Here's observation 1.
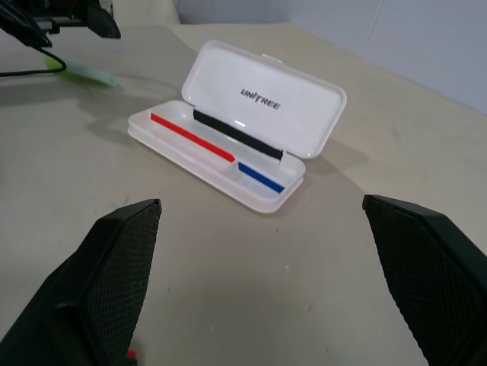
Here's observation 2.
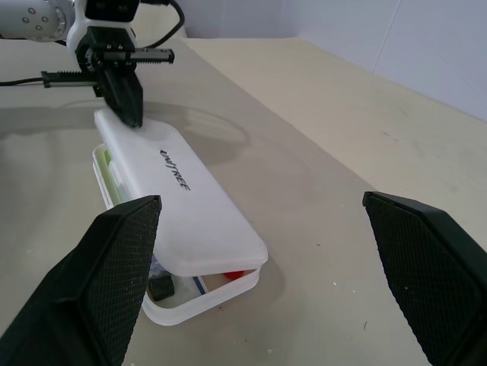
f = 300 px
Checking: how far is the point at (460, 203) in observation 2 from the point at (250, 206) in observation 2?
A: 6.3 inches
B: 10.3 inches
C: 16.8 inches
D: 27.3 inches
B
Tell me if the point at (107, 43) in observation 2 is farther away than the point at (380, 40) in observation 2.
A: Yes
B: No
B
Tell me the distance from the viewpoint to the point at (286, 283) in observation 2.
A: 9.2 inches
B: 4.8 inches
A
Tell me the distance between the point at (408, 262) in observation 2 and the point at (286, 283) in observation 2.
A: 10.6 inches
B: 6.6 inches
B
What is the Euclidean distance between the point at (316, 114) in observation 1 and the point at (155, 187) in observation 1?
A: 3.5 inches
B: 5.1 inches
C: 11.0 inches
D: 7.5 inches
D
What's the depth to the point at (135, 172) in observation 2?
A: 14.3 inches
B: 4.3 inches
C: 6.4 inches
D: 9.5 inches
D
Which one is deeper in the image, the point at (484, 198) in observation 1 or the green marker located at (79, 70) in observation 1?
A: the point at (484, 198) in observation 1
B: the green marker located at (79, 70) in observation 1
B
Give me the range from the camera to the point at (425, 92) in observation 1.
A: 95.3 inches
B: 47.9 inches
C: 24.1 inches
C
